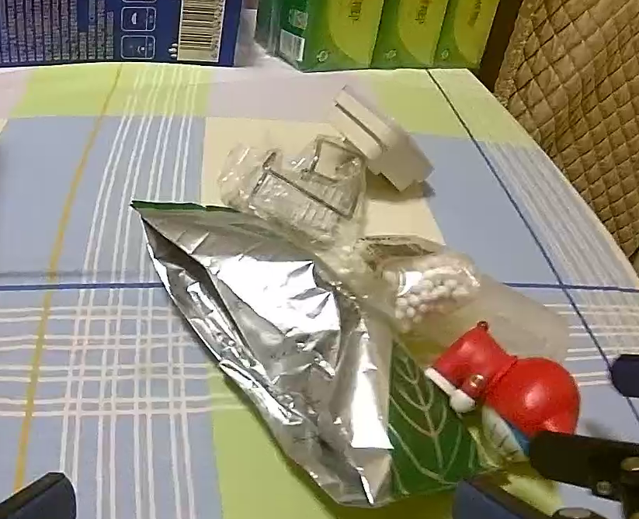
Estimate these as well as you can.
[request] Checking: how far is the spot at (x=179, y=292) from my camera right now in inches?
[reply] 9.9 inches
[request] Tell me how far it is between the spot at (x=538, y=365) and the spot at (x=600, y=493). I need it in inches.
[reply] 3.0 inches
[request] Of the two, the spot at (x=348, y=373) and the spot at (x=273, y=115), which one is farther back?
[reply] the spot at (x=273, y=115)
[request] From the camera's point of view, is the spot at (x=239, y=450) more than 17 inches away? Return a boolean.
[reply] false
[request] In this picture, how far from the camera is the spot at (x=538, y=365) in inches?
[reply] 9.1 inches
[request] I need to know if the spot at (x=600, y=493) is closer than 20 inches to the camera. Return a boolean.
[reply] true
